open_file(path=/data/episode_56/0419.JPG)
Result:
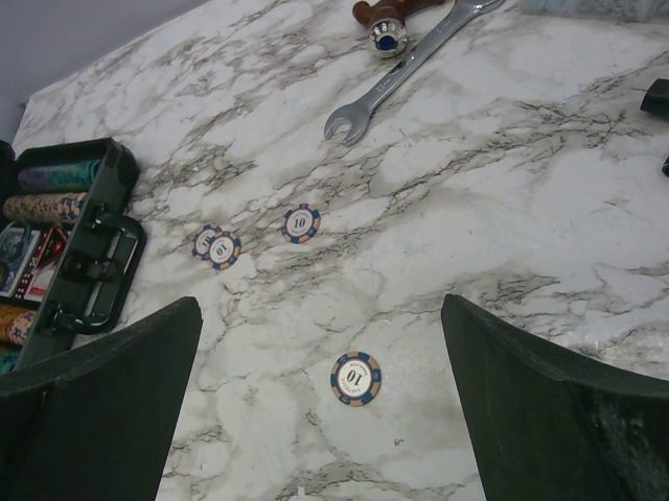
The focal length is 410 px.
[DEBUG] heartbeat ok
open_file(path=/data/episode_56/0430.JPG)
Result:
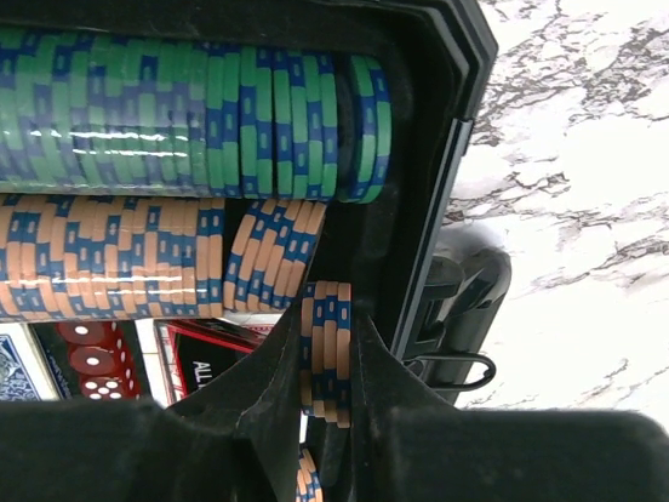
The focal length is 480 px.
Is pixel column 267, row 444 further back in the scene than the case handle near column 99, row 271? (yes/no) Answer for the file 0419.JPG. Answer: No.
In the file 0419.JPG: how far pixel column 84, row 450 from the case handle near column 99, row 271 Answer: 0.429 meters.
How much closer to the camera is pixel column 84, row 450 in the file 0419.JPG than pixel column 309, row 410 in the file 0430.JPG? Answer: 0.048 meters.
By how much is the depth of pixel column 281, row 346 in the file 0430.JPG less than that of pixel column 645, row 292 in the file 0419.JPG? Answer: 0.143 meters.
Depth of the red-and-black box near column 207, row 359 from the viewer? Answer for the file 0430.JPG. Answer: 0.173 meters.
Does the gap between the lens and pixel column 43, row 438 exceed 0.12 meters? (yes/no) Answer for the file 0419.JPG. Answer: No.
